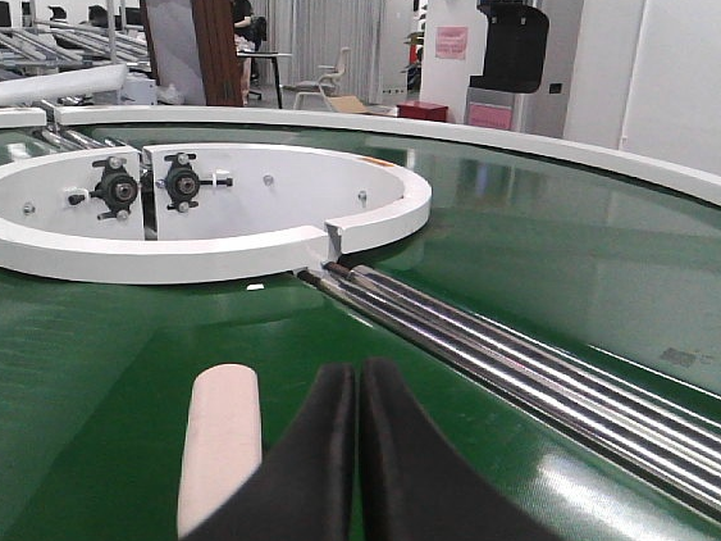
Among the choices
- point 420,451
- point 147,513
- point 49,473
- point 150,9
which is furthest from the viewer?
point 150,9

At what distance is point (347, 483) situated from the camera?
95mm

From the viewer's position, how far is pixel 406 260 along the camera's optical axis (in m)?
0.756

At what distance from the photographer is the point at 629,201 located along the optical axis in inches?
42.22

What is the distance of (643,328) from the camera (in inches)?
23.88

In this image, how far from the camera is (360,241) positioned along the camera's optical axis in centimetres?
73.6

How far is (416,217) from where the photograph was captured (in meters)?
0.820

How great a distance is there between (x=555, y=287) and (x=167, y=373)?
419 mm

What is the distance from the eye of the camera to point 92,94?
194.1 cm

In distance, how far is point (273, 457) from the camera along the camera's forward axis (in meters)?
0.083

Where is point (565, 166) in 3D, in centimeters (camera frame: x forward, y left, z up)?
(134.4, -43.5, 22.3)

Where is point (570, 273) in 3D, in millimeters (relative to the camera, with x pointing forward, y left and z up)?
(737, -243, -3)

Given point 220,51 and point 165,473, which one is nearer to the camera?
point 165,473

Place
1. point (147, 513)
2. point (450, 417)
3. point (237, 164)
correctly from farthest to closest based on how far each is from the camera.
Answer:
point (237, 164)
point (450, 417)
point (147, 513)

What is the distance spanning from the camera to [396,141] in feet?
5.054

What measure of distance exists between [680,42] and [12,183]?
3.325m

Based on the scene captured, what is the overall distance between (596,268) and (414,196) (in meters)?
0.253

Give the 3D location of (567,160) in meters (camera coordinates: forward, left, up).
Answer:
(1.390, -0.456, 0.241)

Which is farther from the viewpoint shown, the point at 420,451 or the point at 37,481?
the point at 37,481

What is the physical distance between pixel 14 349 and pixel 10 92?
5.147 feet

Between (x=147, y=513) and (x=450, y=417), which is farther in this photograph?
(x=450, y=417)

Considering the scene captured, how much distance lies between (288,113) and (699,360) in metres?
1.369

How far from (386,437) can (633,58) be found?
3806 millimetres
